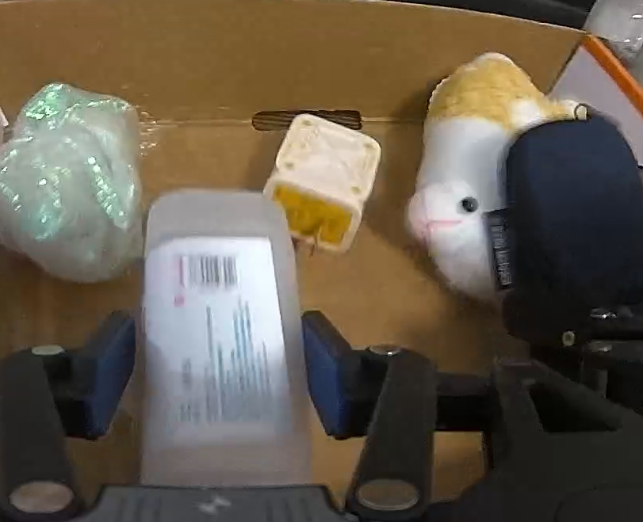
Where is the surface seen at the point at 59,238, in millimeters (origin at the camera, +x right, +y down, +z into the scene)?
(-83, -6, 175)

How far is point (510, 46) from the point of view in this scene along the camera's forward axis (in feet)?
0.94

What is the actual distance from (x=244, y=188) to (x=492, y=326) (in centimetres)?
12.4

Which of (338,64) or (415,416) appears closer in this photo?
(415,416)

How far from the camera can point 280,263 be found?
0.511 ft

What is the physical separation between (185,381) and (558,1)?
0.34 metres

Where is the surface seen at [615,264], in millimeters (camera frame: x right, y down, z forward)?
(109, 5, 201)

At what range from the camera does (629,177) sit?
0.722 ft

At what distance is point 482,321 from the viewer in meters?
0.25

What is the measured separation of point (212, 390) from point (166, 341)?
0.056 ft

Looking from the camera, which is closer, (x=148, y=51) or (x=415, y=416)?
(x=415, y=416)

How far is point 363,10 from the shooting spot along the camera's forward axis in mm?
245

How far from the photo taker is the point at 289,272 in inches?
6.15

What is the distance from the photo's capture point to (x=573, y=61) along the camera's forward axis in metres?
0.31

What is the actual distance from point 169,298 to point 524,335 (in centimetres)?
13.1

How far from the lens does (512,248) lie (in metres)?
0.22

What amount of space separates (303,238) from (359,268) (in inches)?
1.07

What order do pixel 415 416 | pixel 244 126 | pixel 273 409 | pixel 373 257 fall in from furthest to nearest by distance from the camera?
pixel 244 126 > pixel 373 257 > pixel 273 409 > pixel 415 416

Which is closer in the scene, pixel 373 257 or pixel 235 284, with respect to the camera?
pixel 235 284

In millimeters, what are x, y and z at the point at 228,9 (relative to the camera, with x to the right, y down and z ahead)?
(-36, -103, 225)

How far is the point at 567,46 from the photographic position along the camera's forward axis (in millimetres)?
300

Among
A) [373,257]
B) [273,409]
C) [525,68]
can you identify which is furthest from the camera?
[525,68]

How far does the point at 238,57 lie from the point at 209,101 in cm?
2.7
